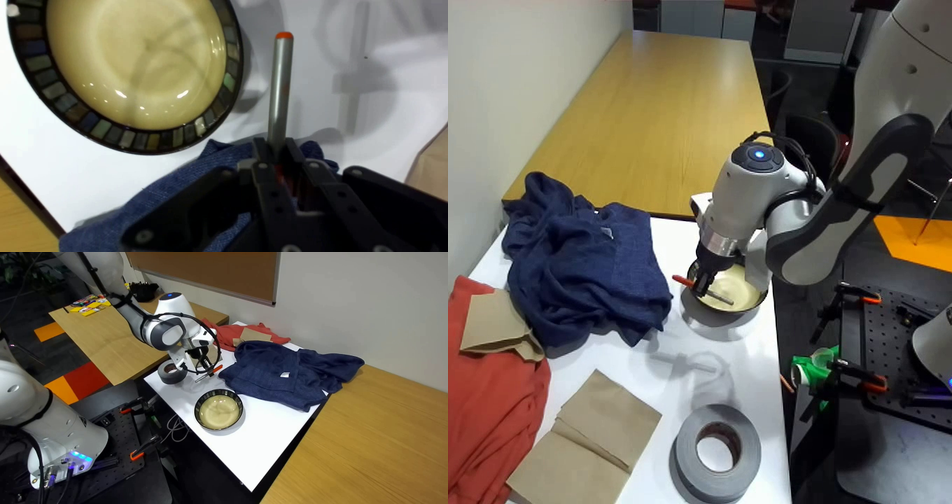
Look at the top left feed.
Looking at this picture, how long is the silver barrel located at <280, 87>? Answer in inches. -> 3
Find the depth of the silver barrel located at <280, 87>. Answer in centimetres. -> 14
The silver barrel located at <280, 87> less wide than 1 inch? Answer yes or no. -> yes
